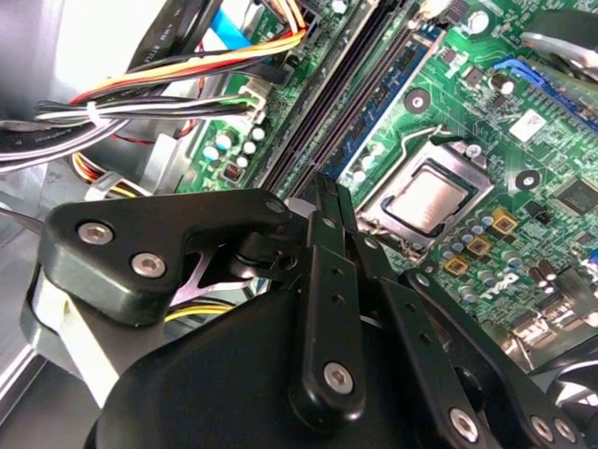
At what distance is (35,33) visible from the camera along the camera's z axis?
18.7 centimetres

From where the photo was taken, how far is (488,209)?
20.1 centimetres

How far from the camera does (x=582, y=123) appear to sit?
0.172m

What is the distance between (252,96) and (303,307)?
0.105 m

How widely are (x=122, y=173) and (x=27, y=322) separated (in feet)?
0.513

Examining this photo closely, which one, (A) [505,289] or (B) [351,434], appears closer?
(B) [351,434]

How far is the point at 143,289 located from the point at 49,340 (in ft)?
0.108

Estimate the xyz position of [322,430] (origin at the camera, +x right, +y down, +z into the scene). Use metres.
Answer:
(0.004, 0.036, 0.063)

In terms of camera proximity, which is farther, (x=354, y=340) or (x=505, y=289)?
(x=505, y=289)

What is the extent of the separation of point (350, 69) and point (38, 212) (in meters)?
0.161

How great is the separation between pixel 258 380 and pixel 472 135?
164mm

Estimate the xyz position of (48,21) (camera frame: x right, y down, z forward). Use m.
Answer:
(-0.125, -0.101, 0.184)

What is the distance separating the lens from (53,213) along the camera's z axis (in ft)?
0.245

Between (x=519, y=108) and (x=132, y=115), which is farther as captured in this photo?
(x=519, y=108)

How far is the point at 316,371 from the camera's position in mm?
65

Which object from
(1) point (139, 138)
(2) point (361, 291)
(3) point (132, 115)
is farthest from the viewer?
(1) point (139, 138)

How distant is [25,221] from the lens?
15.0 centimetres

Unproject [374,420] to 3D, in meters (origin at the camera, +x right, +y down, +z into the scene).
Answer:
(0.014, 0.038, 0.070)

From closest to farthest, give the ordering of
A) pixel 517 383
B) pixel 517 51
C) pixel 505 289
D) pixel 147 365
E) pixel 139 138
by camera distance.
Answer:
pixel 147 365
pixel 517 383
pixel 517 51
pixel 139 138
pixel 505 289

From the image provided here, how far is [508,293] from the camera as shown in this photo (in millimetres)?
238

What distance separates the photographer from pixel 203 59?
12.5 cm

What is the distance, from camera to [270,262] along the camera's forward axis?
11.5 cm

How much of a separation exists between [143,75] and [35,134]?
0.048 meters
